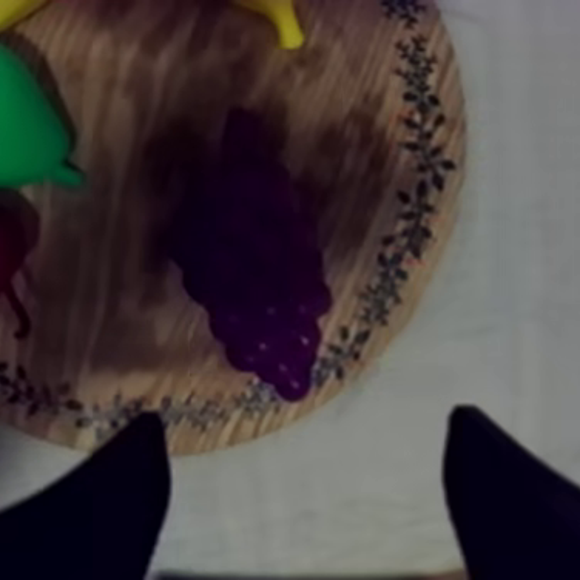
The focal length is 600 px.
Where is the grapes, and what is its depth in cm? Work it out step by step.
Pixel: (250, 275)
Edges: (191, 297), (312, 229)
Apparent span = √((312 − 191)² + (297 − 229)²) = 139 px
Actual span ≈ 5.7 cm
Depth = focal length × actual span ÷ apparent span = 600 × 5.7 ÷ 139 = 24.6 cm
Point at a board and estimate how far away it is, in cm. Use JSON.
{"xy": [417, 187], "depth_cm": 28.6}
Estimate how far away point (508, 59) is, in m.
0.288
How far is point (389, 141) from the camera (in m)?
0.278
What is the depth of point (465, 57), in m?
0.282
